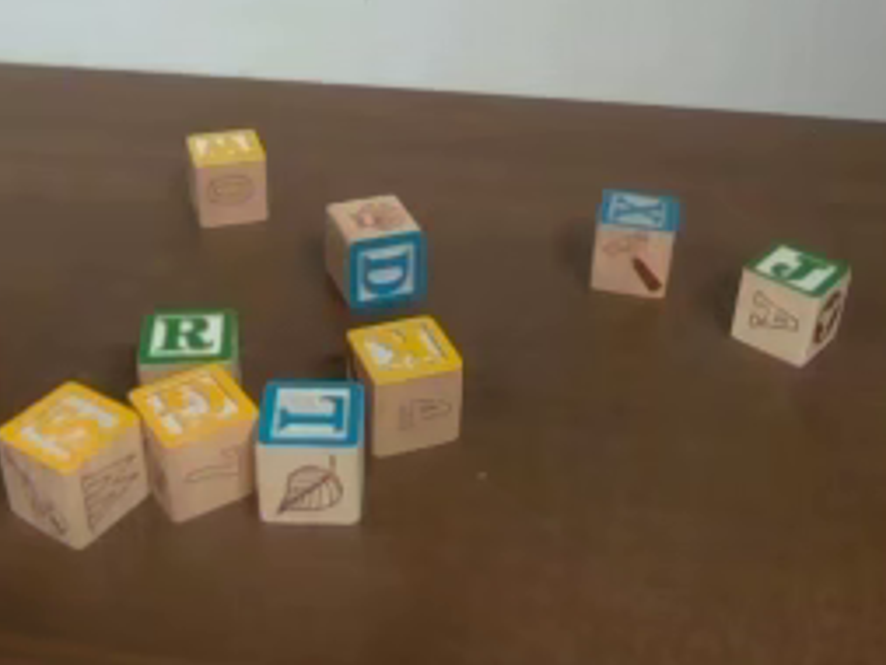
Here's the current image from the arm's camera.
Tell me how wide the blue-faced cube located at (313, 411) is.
My estimate is 0.030 metres.
